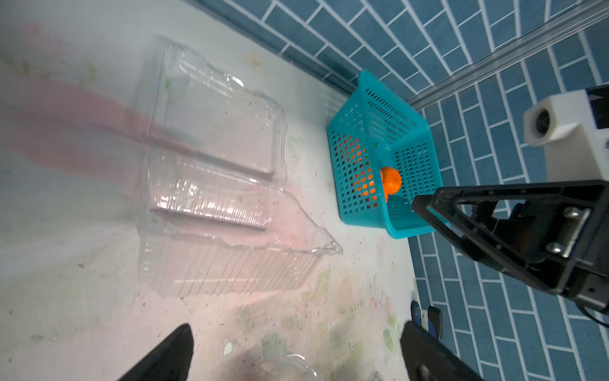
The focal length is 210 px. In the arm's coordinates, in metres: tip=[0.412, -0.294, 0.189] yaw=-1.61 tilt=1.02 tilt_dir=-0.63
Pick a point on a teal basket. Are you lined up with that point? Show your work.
Teal basket: pixel (371, 134)
Where the gripper would land if lowered vertically: (183, 300)
Offset right in the picture ≈ 0.207 m
Offset up in the picture ≈ 0.218 m
Picture right, in the arm's axes = (cos(yaw), sin(yaw)) = (cos(-1.61), sin(-1.61)) = (-0.039, -0.999)
Picture up, in the arm's axes = (-sin(yaw), cos(yaw)) = (0.999, -0.039)
Move = offset right · picture right + offset up · picture up = 0.207 · (-0.039, -0.999) + 0.218 · (0.999, -0.039) = (0.210, -0.215) m
Goal = tip + move = (0.412, -0.294) + (0.210, -0.215) = (0.622, -0.509) m
Distance to move = √(0.210² + (-0.215)²) = 0.301 m
Lined up (within 0.02 m)? 0.301 ≥ 0.02, so no
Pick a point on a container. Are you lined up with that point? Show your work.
Container: pixel (229, 234)
Where the gripper would land if lowered vertically: (183, 300)
Offset right in the picture ≈ 0.040 m
Offset up in the picture ≈ 0.066 m
Picture right, in the arm's axes = (cos(yaw), sin(yaw)) = (cos(-1.61), sin(-1.61)) = (-0.039, -0.999)
Picture up, in the arm's axes = (-sin(yaw), cos(yaw)) = (0.999, -0.039)
Move = offset right · picture right + offset up · picture up = 0.040 · (-0.039, -0.999) + 0.066 · (0.999, -0.039) = (0.064, -0.043) m
Goal = tip + move = (0.412, -0.294) + (0.064, -0.043) = (0.476, -0.337) m
Distance to move = √(0.064² + (-0.043)²) = 0.077 m
Lined up (within 0.02 m)? 0.077 ≥ 0.02, so no
